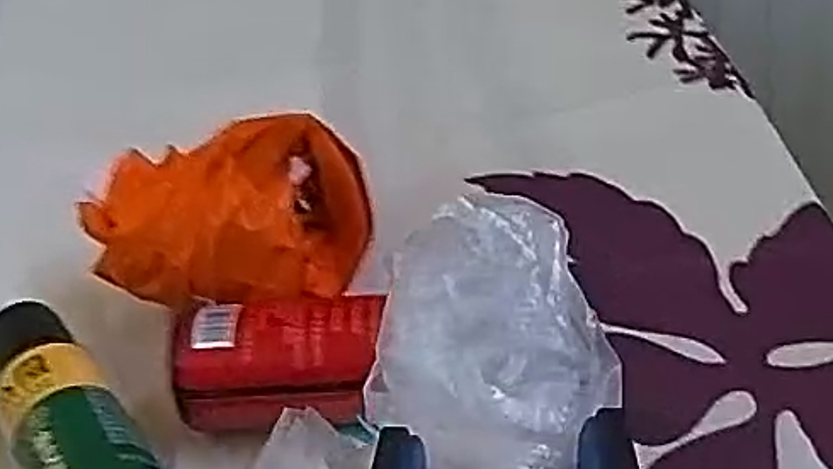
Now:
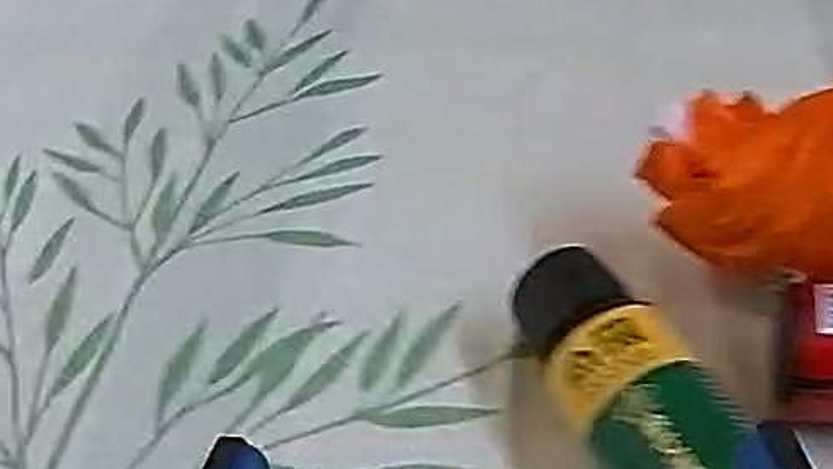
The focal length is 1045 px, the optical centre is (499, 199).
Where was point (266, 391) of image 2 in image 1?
out of view
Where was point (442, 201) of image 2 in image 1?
out of view
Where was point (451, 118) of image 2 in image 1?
out of view
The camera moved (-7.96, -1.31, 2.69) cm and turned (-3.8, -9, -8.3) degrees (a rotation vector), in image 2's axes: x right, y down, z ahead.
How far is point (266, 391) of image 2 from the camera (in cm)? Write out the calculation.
In image 1: out of view, so can't triangulate
Estimated depth ≈ 18.8 cm
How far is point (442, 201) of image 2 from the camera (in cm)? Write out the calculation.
In image 1: out of view, so can't triangulate
Estimated depth ≈ 22.4 cm
